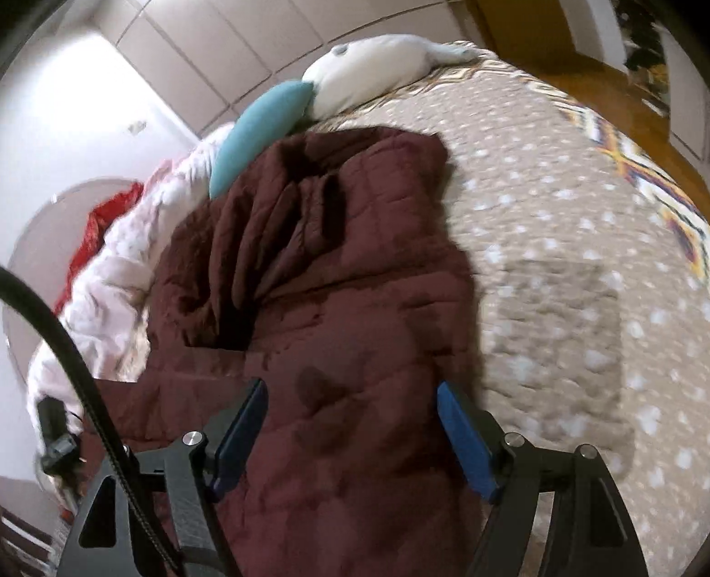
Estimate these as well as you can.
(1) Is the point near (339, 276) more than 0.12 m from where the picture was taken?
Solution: yes
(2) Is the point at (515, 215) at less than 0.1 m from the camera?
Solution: no
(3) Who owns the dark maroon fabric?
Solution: Can't tell from the photo.
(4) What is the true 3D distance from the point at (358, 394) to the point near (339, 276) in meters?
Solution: around 0.100 m
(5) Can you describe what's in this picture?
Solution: A gripper's two blue-padded fingers reach toward a dark maroon cloth spread on a bed with a speckled beige cover, with a teal cushion and a white one farther back.
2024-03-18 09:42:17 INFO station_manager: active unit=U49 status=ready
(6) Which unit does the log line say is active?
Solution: U49
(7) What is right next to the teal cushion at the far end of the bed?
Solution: A white cushion
